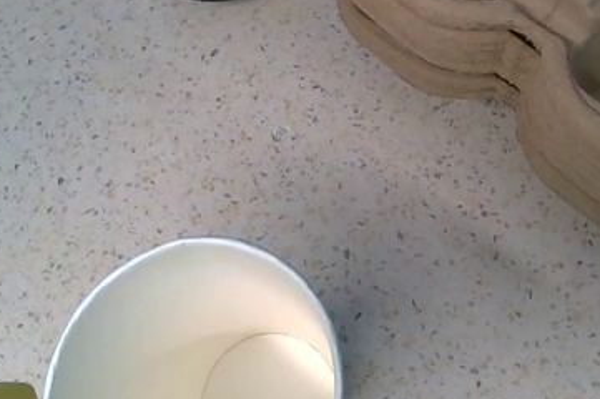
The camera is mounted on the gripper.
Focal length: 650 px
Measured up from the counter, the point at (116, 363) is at 85 mm.
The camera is 296 mm above the counter.
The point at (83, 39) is 0 mm above the counter.
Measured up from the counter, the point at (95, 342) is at 99 mm.
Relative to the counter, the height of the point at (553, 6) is 97 mm.
